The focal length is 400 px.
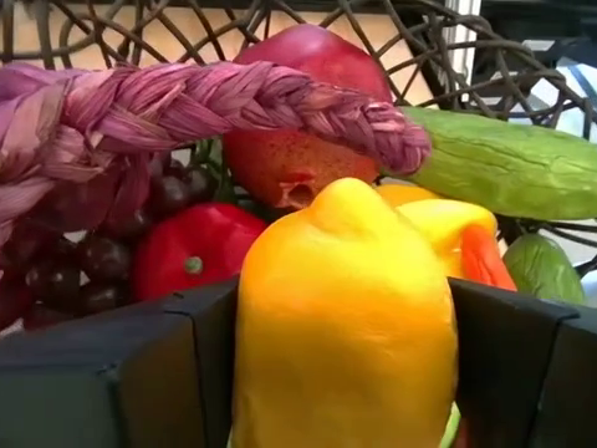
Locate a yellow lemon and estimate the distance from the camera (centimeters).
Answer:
(340, 312), 8.1 centimeters

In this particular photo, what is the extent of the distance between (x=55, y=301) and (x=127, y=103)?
0.082 m

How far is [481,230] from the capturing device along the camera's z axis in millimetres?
184

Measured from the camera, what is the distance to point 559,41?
463 millimetres

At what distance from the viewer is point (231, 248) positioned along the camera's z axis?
0.493ft

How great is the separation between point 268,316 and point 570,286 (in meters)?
0.164

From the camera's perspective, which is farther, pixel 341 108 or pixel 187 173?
pixel 187 173

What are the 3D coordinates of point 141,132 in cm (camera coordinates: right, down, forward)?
(-4.5, -2.6, 11.6)

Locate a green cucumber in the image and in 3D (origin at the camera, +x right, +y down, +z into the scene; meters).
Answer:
[526,163], at (0.103, -0.027, 0.179)

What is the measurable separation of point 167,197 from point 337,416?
0.359ft

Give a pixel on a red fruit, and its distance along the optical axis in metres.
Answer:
(275, 157), 0.164 metres

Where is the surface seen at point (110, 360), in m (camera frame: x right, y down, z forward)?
(-0.020, 0.015, 0.043)

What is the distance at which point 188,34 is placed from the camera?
0.314m

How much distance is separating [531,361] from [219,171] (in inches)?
5.56

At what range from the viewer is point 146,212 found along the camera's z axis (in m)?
0.157

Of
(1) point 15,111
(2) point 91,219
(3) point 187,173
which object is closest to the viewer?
(1) point 15,111

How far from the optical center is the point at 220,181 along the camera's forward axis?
179 millimetres

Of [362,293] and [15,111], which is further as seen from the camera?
[15,111]

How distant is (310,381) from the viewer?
0.274 feet

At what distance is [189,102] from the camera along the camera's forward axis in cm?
11.6
